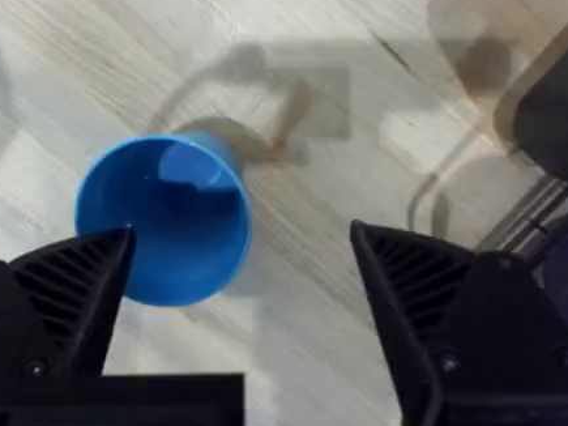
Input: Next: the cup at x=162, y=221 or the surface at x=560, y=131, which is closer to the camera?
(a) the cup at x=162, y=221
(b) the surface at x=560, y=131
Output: b
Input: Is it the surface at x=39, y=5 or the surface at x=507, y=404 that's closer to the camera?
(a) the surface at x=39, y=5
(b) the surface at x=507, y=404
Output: b
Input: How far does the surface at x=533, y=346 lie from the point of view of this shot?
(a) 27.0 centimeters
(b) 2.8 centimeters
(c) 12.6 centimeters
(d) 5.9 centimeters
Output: c
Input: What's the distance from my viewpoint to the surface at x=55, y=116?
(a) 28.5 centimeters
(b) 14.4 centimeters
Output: a
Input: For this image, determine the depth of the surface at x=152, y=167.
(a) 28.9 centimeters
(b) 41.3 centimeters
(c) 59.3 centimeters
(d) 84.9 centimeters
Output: a
